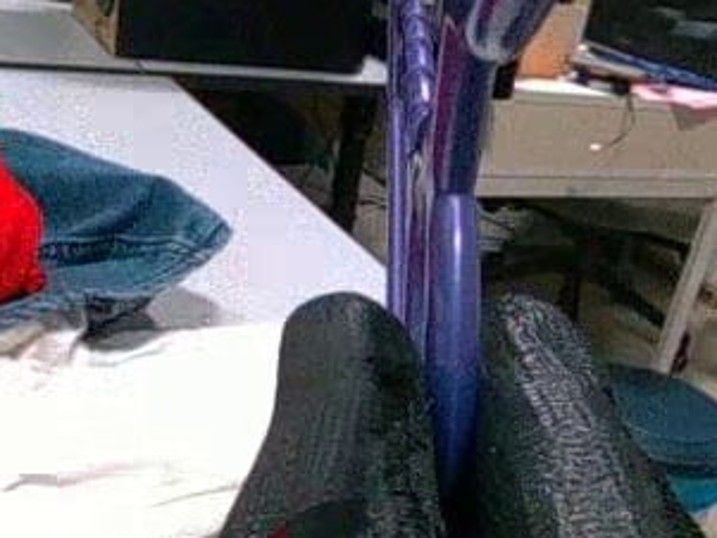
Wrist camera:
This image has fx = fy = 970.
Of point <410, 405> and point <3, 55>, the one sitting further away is point <3, 55>.
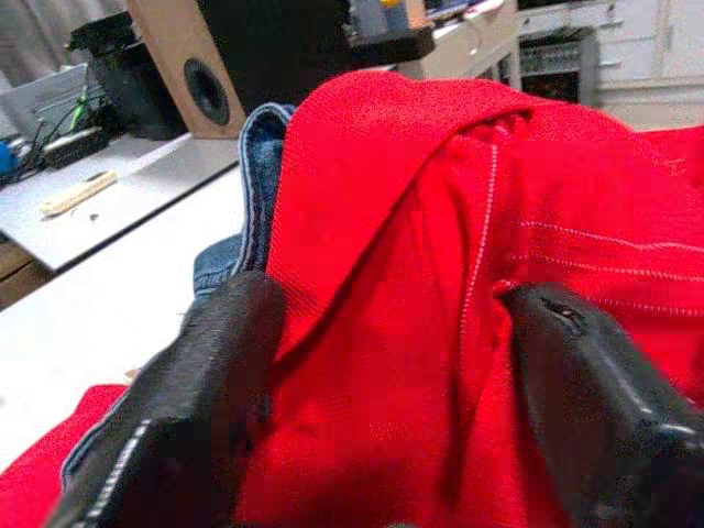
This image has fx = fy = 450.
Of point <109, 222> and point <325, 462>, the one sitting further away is point <109, 222>.
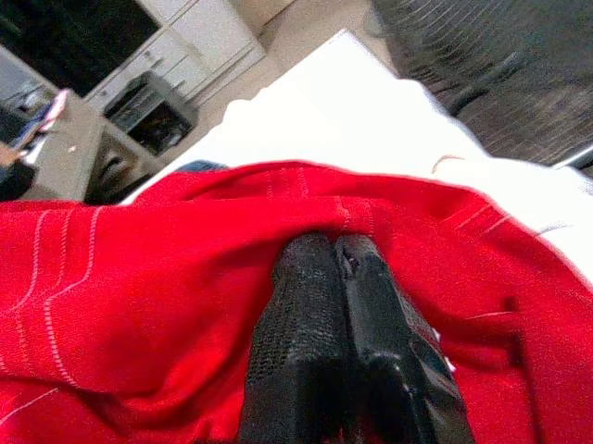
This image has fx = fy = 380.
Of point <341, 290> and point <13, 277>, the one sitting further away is point <13, 277>.
